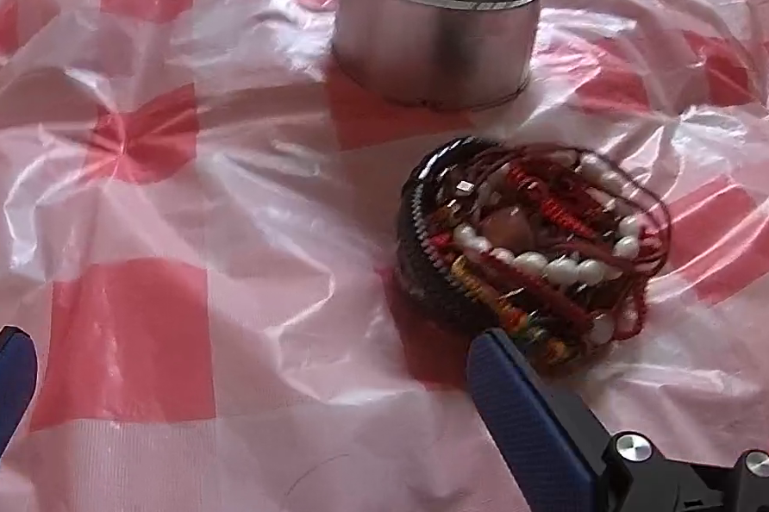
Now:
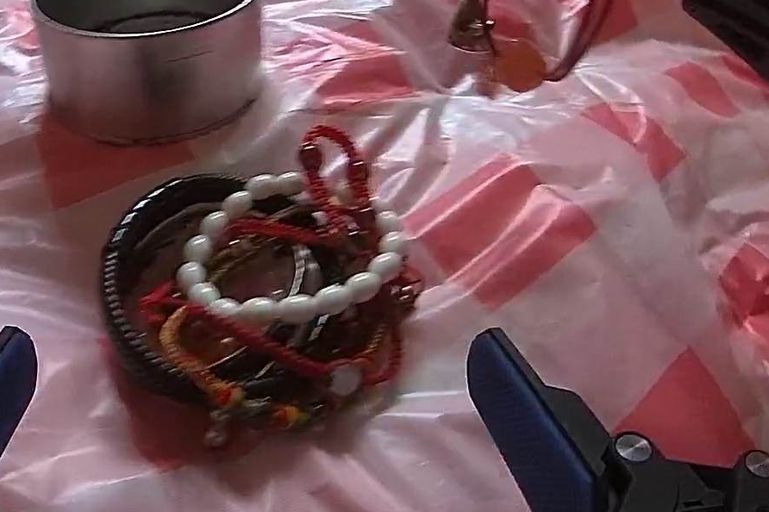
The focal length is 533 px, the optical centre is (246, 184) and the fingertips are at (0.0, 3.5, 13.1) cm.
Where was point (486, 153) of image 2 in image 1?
[709, 174]
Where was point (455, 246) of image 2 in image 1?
[683, 245]
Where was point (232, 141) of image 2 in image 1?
[505, 120]
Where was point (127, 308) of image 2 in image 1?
[428, 238]
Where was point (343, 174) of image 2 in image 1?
[605, 165]
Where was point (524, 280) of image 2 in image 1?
[734, 286]
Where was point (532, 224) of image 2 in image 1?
[740, 239]
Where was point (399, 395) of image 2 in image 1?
[629, 363]
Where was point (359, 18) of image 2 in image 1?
[607, 35]
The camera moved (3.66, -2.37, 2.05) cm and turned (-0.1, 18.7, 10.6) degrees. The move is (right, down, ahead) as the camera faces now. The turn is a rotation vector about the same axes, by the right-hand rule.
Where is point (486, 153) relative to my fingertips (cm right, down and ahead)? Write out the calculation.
Match in image 1: (709, 174)
Lens distortion: too large to triangulate
Estimated depth ≈ 20.3 cm
Right of the camera ≈ 9.8 cm
Down from the camera ≈ -1.3 cm
From the fingertips = (right, down, depth) − fingertips = (9.8, -1.3, 20.3) − (0.0, 3.5, 13.1) = (9.8, -4.8, 7.2) cm
Is that point where the fingertips would close? no
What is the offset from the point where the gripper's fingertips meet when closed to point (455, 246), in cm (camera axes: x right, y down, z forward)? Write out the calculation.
Match in image 1: (683, 245)
Lens distortion: too large to triangulate
Estimated depth ≈ 17.4 cm
Right of the camera ≈ 7.2 cm
Down from the camera ≈ 2.1 cm
From the fingertips = (right, down, depth) − fingertips = (7.2, 2.1, 17.4) − (0.0, 3.5, 13.1) = (7.2, -1.4, 4.3) cm
Is that point where the fingertips would close? no
